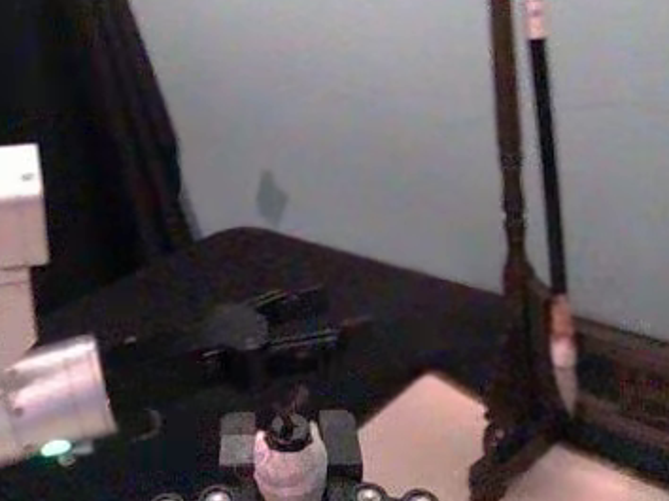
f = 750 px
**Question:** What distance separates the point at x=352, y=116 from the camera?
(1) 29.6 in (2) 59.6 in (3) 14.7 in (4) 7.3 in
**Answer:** (1)

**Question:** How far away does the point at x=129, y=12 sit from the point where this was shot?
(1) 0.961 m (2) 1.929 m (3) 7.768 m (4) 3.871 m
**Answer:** (1)

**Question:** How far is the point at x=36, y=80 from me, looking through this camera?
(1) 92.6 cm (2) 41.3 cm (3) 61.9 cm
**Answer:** (1)

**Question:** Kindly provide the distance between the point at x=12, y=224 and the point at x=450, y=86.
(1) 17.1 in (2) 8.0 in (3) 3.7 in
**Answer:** (1)

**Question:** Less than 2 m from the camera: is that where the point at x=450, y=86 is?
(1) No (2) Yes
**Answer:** (2)

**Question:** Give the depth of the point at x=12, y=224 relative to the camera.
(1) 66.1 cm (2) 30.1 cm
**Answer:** (2)

